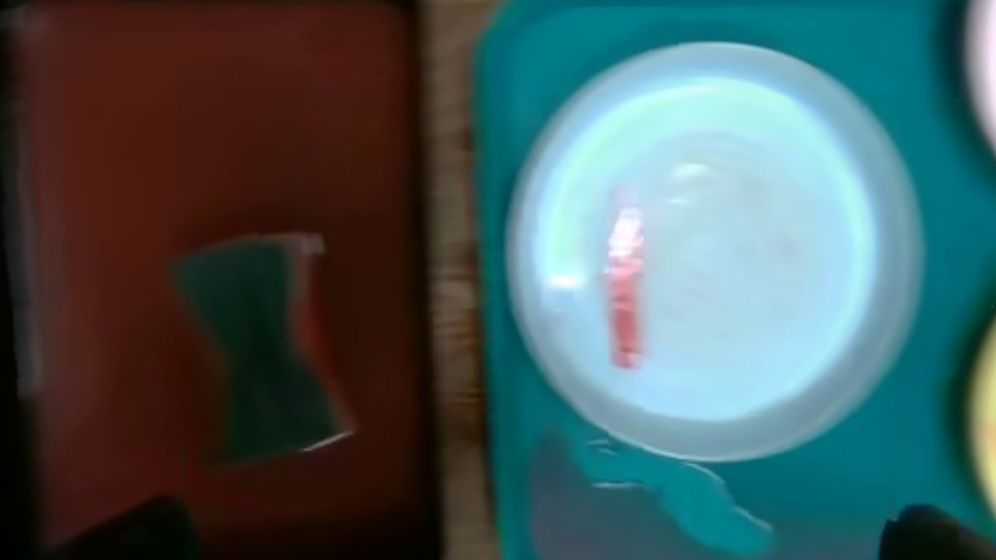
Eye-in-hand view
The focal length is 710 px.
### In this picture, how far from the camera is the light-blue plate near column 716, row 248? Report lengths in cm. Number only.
34.0

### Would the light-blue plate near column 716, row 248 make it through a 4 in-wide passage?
No

